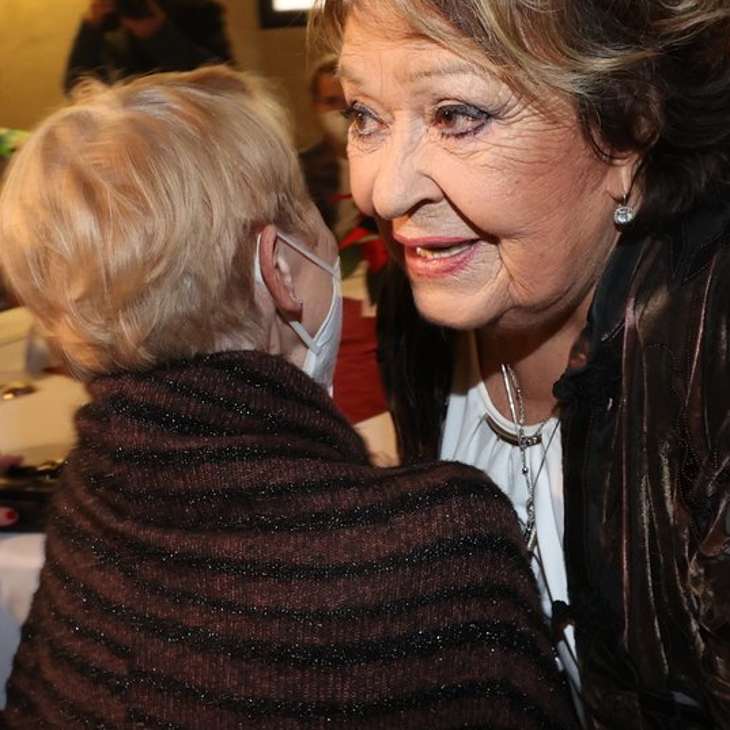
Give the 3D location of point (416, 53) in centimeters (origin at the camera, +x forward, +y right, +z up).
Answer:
(123, 5, 28)

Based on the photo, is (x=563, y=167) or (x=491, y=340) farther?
(x=491, y=340)

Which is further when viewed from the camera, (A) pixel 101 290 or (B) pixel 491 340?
(B) pixel 491 340

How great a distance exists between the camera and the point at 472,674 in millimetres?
1188

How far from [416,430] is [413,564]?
0.60 meters

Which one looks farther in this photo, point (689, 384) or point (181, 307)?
point (181, 307)

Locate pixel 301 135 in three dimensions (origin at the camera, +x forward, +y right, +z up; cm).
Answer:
(746, -35, 126)

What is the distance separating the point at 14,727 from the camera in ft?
4.83

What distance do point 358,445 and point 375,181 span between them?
0.26 meters

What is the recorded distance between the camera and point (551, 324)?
1452 mm

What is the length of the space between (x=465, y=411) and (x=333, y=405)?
39cm

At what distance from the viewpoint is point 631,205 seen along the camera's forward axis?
1.27m

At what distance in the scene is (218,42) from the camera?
5552mm

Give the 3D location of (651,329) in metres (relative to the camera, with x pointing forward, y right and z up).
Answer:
(1.18, 0.26, 0.03)

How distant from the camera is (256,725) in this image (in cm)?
118

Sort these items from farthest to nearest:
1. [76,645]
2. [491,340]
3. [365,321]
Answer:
[365,321] → [491,340] → [76,645]

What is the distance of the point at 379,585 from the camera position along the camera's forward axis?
117 cm

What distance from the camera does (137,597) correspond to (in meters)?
1.28

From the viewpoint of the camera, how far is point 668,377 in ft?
3.79

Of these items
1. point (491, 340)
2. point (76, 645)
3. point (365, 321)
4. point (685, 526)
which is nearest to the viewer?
point (685, 526)

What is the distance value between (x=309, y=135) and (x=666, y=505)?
21.2 feet

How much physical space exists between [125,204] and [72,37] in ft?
21.1

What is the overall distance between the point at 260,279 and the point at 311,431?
0.69ft
